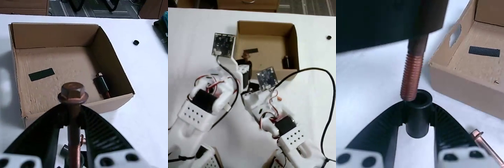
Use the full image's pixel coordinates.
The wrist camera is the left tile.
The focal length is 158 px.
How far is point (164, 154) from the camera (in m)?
0.304
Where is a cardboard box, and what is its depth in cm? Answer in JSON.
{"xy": [114, 75], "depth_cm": 34.6}
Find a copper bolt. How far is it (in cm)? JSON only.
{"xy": [72, 93], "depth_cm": 10.1}
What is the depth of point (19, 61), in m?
0.335
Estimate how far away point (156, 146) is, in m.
0.310
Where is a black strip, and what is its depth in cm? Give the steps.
Position in the image: (41, 74)
Edges: (30, 77), (53, 71)
Size in pixels = √((53 - 30)² + (77 - 71)²) = 24 px
Physical size ≈ 5.1 cm
Distance from the camera = focal length · physical size / size in pixels = 158 · 5.1 / 24 = 33.6 cm
